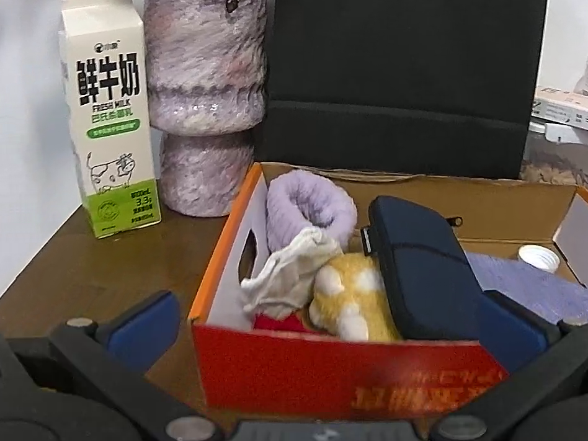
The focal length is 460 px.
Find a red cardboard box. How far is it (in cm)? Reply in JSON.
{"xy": [249, 369], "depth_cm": 23.3}
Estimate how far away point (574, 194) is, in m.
0.435
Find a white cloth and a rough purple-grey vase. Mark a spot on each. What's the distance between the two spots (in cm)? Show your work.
White cloth: pixel (280, 291), depth ≈ 28.4 cm
Rough purple-grey vase: pixel (204, 28), depth ≈ 38.5 cm
Difference across the image ≈ 21.9 cm
Depth difference = 38.5 - 28.4 = 10.1 cm
Distance = sqrt(difference across the image^2 + depth difference^2) = sqrt(21.9^2 + 10.1^2) = 24.1 cm
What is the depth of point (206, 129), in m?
0.418
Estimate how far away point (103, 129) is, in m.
0.385
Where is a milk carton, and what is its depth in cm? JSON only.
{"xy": [104, 28], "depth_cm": 35.7}
